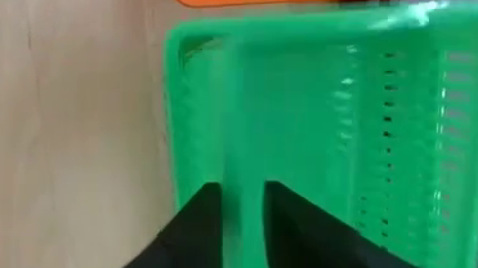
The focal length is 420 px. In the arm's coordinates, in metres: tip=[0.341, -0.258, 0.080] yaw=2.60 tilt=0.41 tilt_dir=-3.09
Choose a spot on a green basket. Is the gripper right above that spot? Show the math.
Green basket: at (343, 138)
Where the gripper would land: (160, 155)
Error right in the image ~ 0.078 m
Error up in the image ~ 0.008 m
Image right, in the arm's axes = (cos(yaw), sin(yaw)) = (cos(2.60), sin(2.60)) = (-0.857, 0.516)
Image up, in the arm's axes = (-sin(yaw), cos(yaw)) = (-0.516, -0.857)
Move = error right * image right + error up * image up = 0.078 * (-0.857, 0.516) + 0.008 * (-0.516, -0.857) = (-0.071, 0.033) m
New position = tip + move = (0.341, -0.258) + (-0.071, 0.033) = (0.270, -0.225) m
Length of the move = sqrt((-0.071)**2 + 0.033**2) = 0.078 m
Lined up (within 0.02 m)? 0.078 >= 0.02, so no
